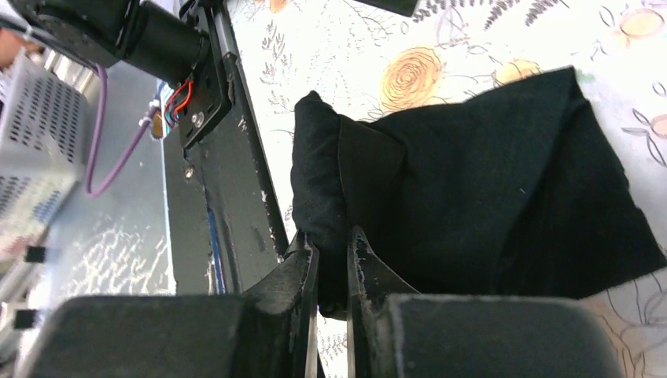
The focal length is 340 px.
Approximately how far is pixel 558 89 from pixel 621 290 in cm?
7.7

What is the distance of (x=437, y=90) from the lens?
6.96 inches

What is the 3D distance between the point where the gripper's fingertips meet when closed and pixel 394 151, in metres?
0.048

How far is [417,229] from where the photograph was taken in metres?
0.147

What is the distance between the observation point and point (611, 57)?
132 millimetres

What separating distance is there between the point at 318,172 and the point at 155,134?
0.340m

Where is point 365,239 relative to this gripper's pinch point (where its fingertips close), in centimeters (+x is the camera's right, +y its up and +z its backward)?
(1.2, 0.1, 2.1)

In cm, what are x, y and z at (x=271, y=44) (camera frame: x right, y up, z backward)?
(-5.5, 12.6, -28.7)

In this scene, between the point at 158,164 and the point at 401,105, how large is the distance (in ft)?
0.937

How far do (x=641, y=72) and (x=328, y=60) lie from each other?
17.0 centimetres

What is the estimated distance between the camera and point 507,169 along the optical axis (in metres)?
0.133

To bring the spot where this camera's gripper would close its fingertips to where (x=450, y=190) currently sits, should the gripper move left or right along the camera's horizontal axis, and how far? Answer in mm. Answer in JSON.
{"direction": "right", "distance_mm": 49}

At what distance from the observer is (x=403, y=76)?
192 mm

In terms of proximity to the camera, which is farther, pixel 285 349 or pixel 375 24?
pixel 375 24

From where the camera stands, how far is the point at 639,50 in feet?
0.416

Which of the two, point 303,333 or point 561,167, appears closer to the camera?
point 303,333

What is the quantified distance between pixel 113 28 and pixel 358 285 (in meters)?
0.305

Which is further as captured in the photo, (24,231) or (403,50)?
(24,231)

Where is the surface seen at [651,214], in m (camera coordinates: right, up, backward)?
(0.106, -0.007, -0.114)

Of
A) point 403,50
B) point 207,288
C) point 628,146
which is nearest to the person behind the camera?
point 628,146

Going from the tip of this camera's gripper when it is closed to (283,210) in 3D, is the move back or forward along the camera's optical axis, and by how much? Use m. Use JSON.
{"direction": "forward", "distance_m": 0.077}

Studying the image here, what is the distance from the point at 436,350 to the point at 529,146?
123mm

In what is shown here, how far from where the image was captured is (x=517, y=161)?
0.132 metres

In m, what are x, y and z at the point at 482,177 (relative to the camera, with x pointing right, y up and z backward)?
(0.059, 0.006, -0.138)

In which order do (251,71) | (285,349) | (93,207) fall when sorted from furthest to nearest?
(93,207)
(251,71)
(285,349)

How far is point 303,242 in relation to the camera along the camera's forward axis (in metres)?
0.121

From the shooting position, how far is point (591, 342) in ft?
0.102
